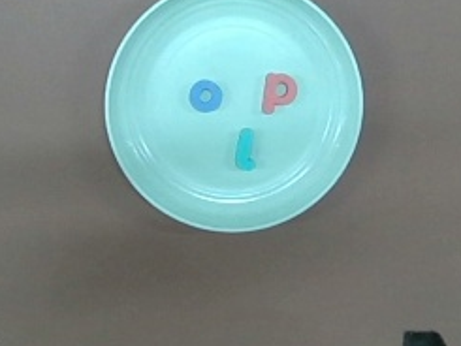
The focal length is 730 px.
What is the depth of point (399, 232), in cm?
60.7
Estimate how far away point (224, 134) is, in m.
0.581
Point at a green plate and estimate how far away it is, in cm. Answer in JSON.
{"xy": [236, 87], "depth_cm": 57.8}
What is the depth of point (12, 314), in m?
0.588
